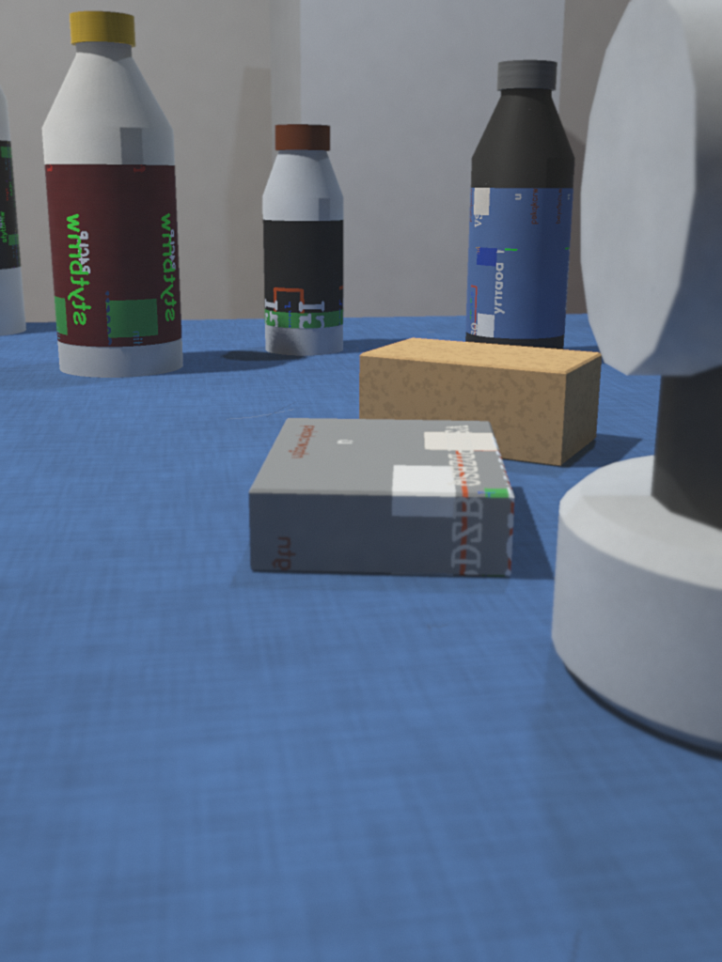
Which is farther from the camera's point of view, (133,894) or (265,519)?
(265,519)

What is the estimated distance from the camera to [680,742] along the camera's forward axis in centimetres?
18.4

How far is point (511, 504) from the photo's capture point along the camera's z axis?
0.254 metres

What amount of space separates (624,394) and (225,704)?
332mm

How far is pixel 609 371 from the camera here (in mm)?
539

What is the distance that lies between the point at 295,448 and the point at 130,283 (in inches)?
9.62

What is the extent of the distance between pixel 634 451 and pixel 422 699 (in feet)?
0.685

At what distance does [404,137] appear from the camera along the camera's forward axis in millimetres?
1946

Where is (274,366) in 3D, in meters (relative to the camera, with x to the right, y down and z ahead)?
(-0.045, -0.059, 0.546)

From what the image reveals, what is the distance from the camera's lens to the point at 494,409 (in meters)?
0.365

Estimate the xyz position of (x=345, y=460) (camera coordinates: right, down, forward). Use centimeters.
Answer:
(-0.4, -0.5, 28.2)

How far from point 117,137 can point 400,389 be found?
0.207m

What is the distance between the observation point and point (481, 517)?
10.03 inches

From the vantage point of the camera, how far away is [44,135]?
19.58 inches

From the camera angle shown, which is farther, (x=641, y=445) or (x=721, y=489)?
(x=641, y=445)

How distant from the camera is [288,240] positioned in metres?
0.565

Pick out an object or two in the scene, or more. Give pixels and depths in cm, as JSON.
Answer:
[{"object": "bottle", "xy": [521, 214], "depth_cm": 52.8}]

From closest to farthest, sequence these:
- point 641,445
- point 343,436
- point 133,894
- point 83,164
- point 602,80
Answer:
point 133,894, point 602,80, point 343,436, point 641,445, point 83,164
